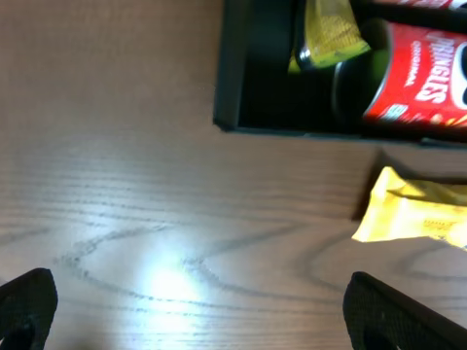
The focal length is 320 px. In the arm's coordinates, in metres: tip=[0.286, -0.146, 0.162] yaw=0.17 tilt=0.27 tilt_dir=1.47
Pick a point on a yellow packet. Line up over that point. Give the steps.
Yellow packet: at (419, 208)
Going straight down, the gripper lands at: (181, 175)
Offset right in the image ≈ 0.186 m
Offset up in the image ≈ -0.020 m
Image right, in the arm's axes = (cos(yaw), sin(yaw)) = (cos(0.17), sin(0.17)) = (0.986, 0.169)
Image up, in the arm's axes = (-sin(yaw), cos(yaw)) = (-0.169, 0.986)
Move = offset right * image right + offset up * image up = 0.186 * (0.986, 0.169) + (-0.020) * (-0.169, 0.986) = (0.187, 0.012) m
New position = tip + move = (0.286, -0.146) + (0.187, 0.012) = (0.473, -0.134) m
Length of the move = sqrt(0.187^2 + 0.012^2) = 0.187 m
Lined up already (within 0.02 m)? 0.187 >= 0.02, so no
